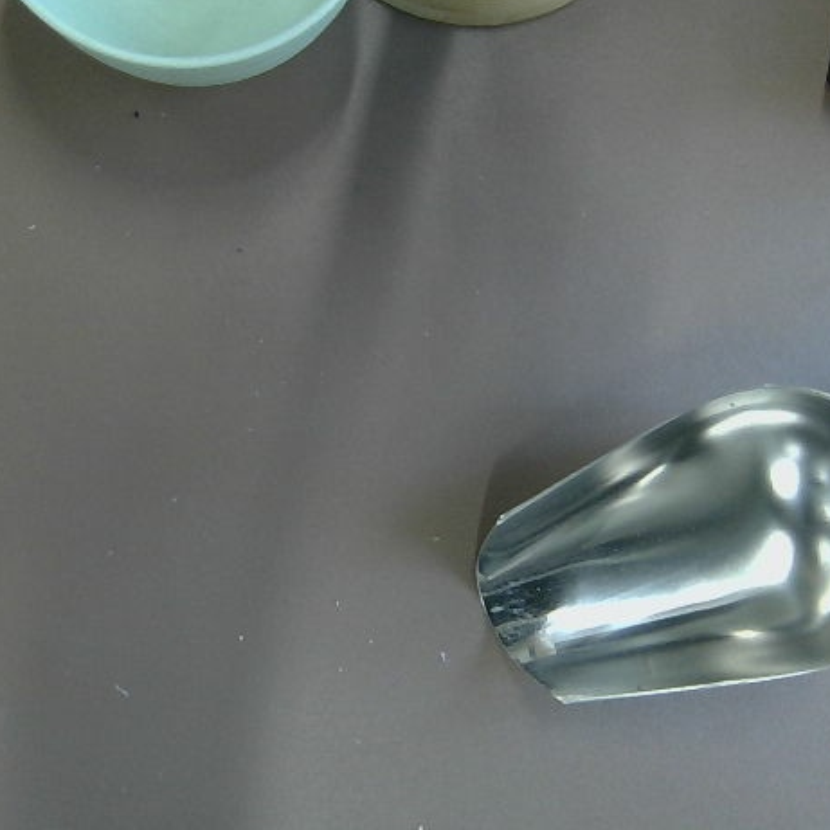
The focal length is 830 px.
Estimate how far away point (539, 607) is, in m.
0.303
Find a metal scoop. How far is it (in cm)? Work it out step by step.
Pixel: (746, 542)
Opposite edges: (695, 410), (729, 682)
Apparent size = √((729 − 695)² + (682 − 410)²) = 274 px
Actual size ≈ 9.5 cm
Depth = focal length × actual size ÷ apparent size = 830 × 9.5 ÷ 274 = 28.8 cm
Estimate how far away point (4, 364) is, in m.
0.311
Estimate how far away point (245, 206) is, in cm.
31.9
